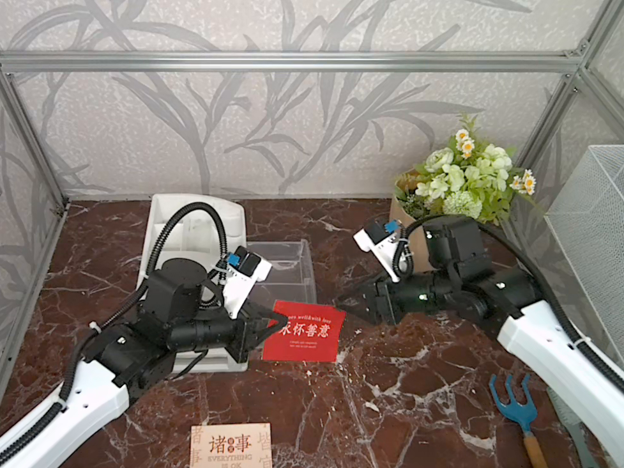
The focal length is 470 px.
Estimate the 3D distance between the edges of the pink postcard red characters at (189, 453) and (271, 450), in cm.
14.4
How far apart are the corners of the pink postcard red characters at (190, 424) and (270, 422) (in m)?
0.14
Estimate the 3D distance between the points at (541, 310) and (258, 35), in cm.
71.8
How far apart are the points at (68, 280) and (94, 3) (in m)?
0.58
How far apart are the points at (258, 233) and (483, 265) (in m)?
0.64
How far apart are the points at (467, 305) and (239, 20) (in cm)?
68.5
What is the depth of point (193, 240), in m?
0.88
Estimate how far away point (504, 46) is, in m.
0.97
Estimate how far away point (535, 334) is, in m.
0.50
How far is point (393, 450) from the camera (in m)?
0.84
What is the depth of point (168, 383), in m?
0.92
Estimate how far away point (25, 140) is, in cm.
108.8
